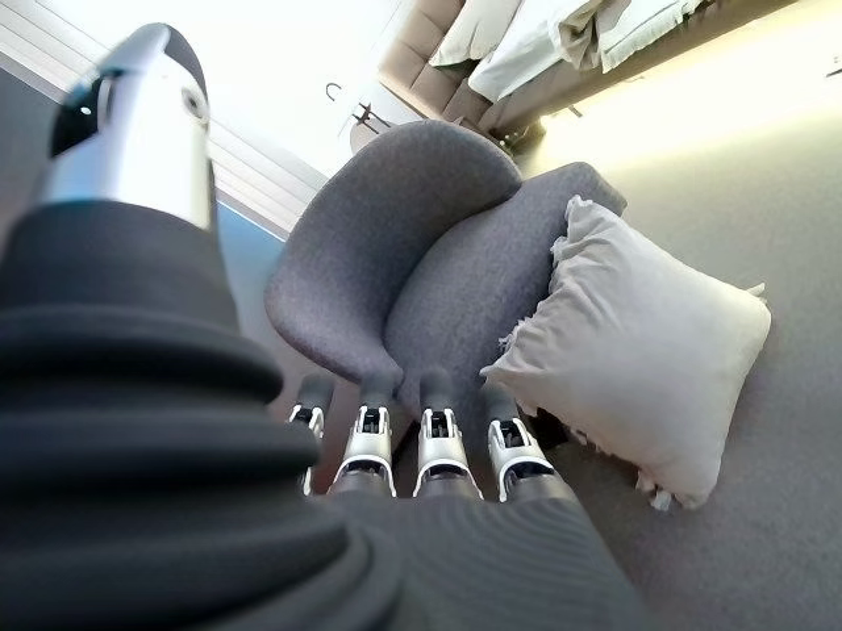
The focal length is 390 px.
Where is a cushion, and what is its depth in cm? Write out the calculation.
Position in the image: (641, 347)
Opposite edges: (587, 438), (687, 266)
Size in pixels = sqrt((687 - 587)^2 + (438 - 266)^2) = 199 px
Real size ≈ 33.6 cm
Distance from the camera = focal length * real size / size in pixels = 390 * 33.6 / 199 = 65.8 cm
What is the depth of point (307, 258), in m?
1.162
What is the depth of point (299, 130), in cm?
202.9
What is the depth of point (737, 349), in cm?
61.7
